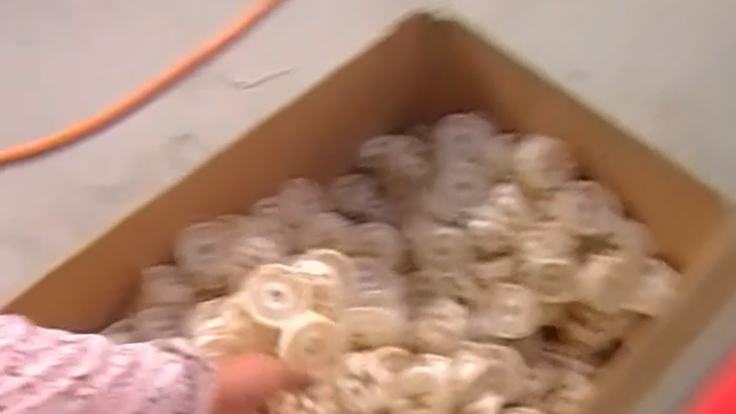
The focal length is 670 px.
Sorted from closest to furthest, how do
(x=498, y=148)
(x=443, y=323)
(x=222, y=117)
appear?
(x=443, y=323)
(x=498, y=148)
(x=222, y=117)

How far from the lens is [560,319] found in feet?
2.829

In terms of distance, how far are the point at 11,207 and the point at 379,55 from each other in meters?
0.688

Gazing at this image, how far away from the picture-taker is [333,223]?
2.911 ft

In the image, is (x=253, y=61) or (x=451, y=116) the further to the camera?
(x=253, y=61)

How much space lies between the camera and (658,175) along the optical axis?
0.982 metres

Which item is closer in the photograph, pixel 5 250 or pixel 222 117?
pixel 5 250

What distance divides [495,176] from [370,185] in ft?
0.690

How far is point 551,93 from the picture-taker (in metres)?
0.875

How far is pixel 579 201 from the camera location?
850 mm

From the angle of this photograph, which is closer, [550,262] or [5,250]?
[550,262]

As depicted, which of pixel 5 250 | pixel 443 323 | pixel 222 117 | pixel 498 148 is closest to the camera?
pixel 443 323

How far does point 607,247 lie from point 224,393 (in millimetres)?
507

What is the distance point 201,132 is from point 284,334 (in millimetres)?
588

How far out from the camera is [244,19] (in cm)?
142.3

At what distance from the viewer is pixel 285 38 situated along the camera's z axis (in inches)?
49.01

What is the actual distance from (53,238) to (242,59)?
43.8cm

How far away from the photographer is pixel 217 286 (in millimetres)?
821

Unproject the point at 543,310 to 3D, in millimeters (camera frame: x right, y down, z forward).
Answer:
(224, 131, 853)

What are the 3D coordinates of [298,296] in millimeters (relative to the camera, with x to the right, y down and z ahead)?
(-75, 97, 723)

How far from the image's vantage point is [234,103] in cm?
117.3

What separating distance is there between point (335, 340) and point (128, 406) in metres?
0.262

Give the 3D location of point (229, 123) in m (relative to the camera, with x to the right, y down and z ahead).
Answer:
(-0.245, -0.147, 1.178)
